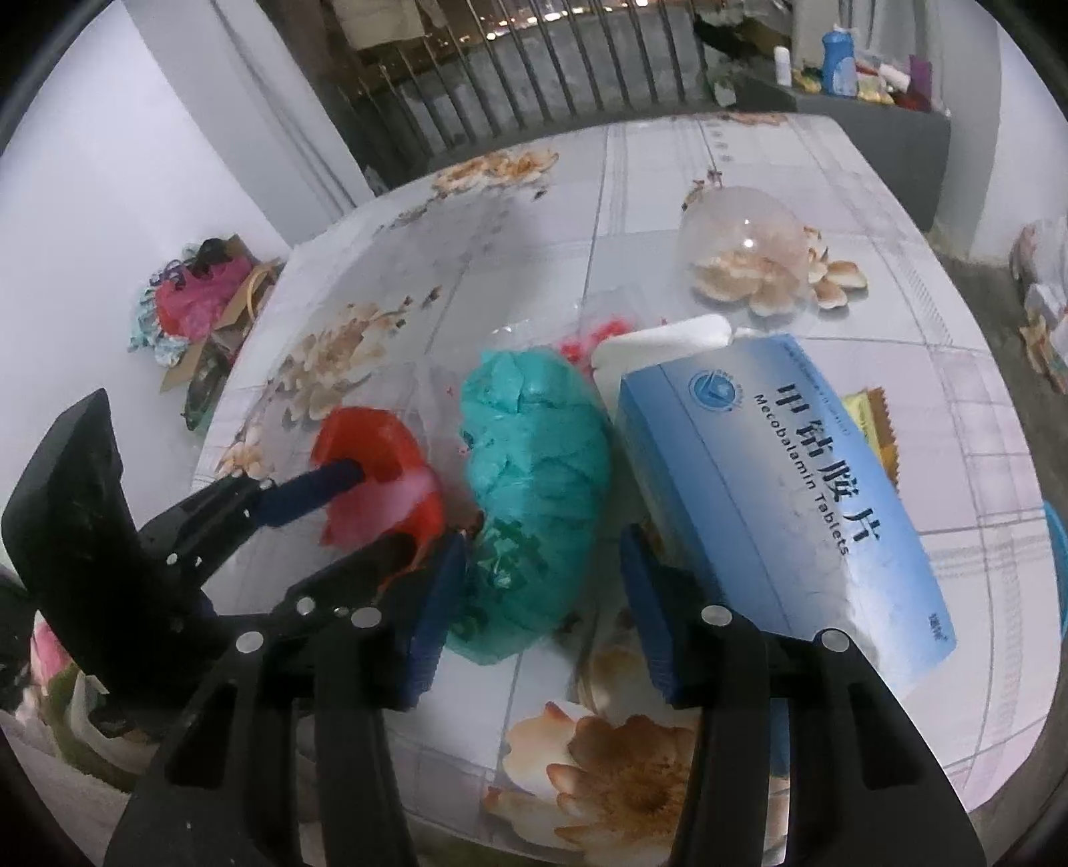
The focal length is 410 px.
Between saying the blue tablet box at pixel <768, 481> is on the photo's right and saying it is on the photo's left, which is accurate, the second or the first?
the first
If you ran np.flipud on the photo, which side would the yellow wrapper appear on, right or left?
right
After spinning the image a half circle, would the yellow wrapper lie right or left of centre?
left
